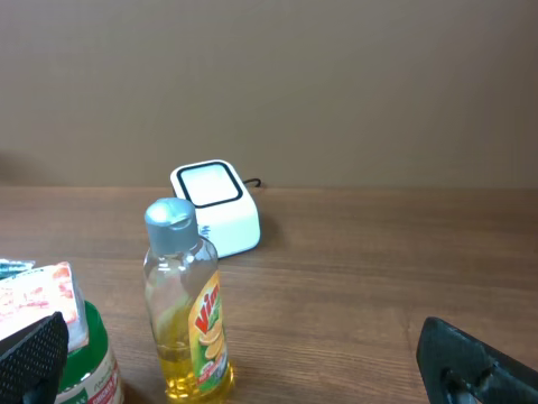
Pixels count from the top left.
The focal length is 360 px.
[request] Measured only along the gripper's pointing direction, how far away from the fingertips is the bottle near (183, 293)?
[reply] approx. 4.4 inches
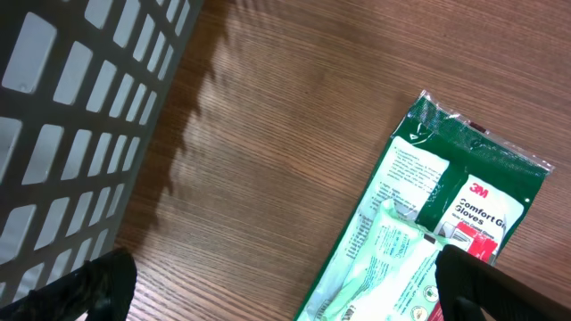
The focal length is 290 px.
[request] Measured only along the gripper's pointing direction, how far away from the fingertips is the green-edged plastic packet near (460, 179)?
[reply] approx. 5.9 inches
